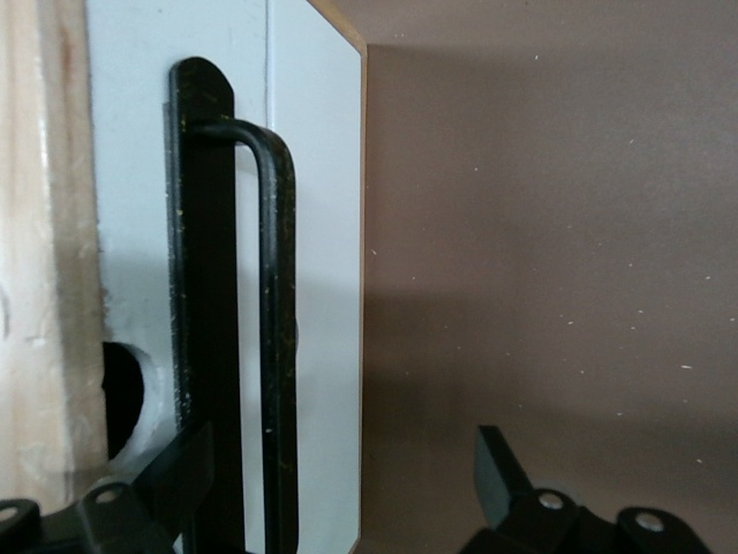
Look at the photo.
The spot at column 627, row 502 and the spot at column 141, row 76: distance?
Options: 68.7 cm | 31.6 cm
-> 31.6 cm
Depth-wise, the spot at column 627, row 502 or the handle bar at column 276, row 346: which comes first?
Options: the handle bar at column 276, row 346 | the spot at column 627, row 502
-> the handle bar at column 276, row 346
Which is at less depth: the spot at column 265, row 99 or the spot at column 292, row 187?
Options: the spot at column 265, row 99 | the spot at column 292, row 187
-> the spot at column 292, row 187
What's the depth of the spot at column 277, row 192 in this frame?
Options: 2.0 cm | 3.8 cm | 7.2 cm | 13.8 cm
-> 13.8 cm
